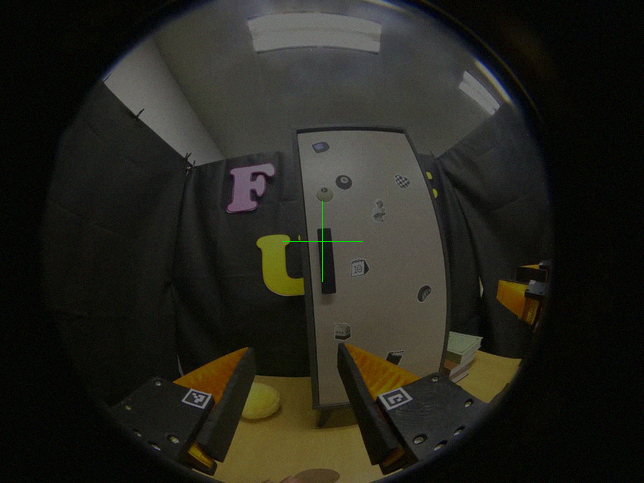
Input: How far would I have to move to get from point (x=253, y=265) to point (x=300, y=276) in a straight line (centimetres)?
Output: 23.3cm.
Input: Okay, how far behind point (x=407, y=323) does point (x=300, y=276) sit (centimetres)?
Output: 48.1cm.
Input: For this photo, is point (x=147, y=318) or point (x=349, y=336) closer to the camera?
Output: Point (x=349, y=336).
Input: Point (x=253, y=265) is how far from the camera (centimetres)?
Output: 96.8cm.
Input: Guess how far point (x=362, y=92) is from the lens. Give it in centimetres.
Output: 201.0cm.
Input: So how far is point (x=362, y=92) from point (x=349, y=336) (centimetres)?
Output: 287.5cm.
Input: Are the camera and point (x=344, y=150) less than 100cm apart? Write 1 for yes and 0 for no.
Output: 1
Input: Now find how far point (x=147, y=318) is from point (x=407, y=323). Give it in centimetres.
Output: 110.5cm.
